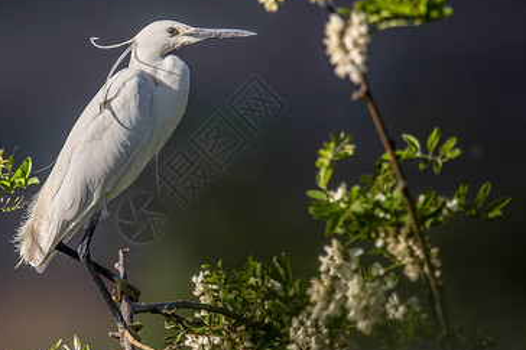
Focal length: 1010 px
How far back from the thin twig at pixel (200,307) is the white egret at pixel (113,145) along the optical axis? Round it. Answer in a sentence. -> Relative to the thin twig at pixel (200,307), the white egret at pixel (113,145) is further back by 0.2 m.
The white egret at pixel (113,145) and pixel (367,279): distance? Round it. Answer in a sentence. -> The direct distance between the white egret at pixel (113,145) and pixel (367,279) works out to 0.5 m.
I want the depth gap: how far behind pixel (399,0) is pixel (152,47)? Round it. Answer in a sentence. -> From the camera, pixel (152,47) is more distant than pixel (399,0) by 0.5 m.
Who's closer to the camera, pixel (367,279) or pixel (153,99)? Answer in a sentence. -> Of pixel (367,279) and pixel (153,99), the shallower in depth is pixel (367,279).
